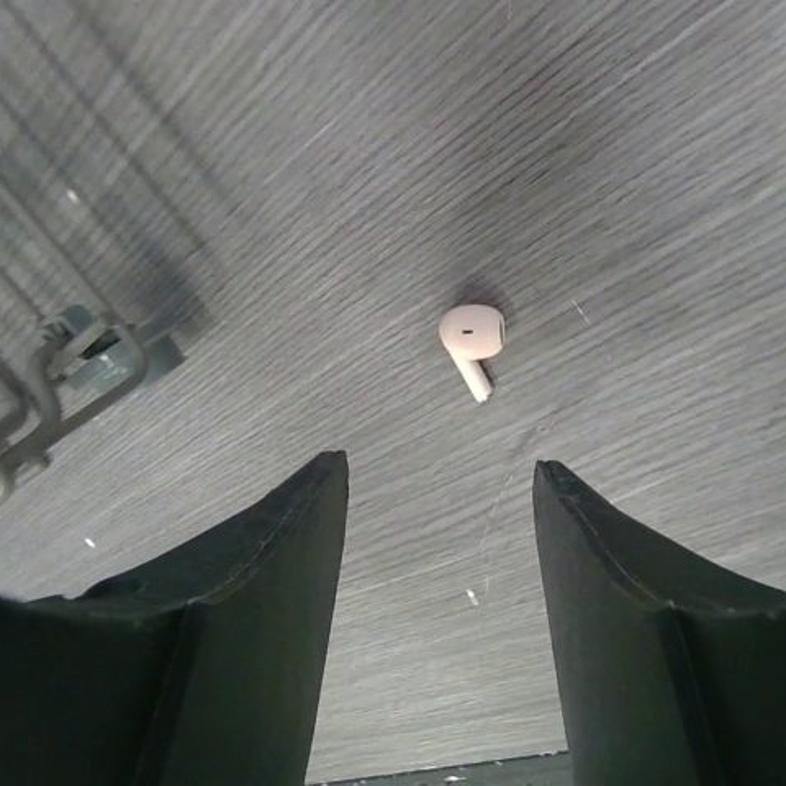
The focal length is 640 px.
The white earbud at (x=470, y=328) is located 4.2 centimeters from the end effector's fingertips.
